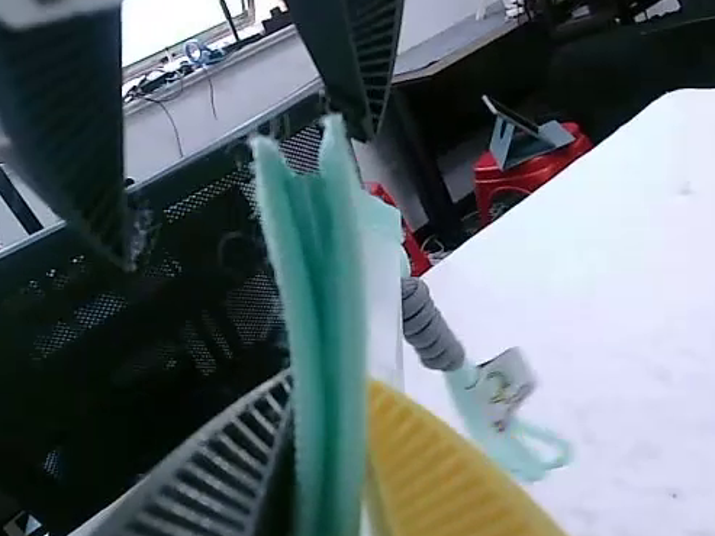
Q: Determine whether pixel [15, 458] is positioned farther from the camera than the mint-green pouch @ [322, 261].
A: Yes.
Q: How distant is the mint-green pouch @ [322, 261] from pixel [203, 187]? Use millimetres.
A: ~448 millimetres.
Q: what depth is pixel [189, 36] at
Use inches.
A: ~86.5 inches.
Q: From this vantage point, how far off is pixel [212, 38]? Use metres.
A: ~2.211 metres.
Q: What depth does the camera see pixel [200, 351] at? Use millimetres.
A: ~625 millimetres.
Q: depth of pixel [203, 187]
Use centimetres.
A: ~54.3 centimetres.
